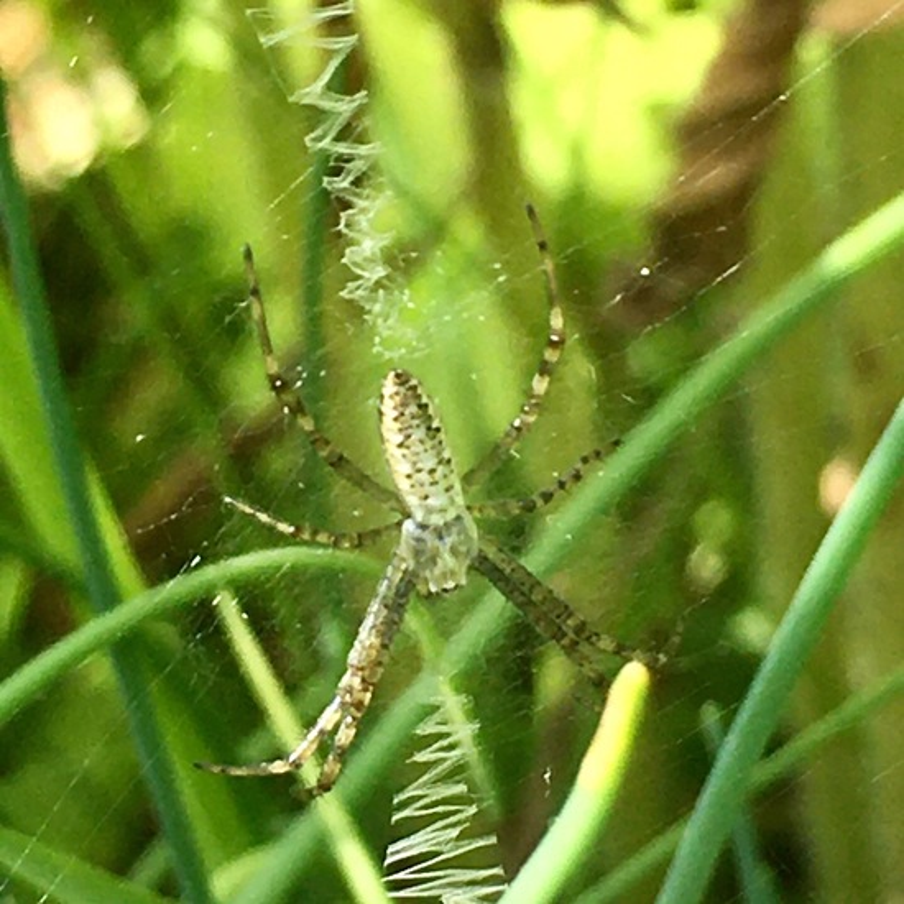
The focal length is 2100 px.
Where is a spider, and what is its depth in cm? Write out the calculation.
Position in the image: (423, 531)
Edges: (324, 793), (531, 206)
Span in the image = √((531 − 324)² + (793 − 206)²) = 622 px
Physical span ≈ 3.3 cm
Depth = focal length × physical span / span in the image = 2100 × 3.3 / 622 = 11.1 cm
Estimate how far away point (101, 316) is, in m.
0.12
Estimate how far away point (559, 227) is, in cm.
11.4
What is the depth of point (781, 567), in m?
0.12
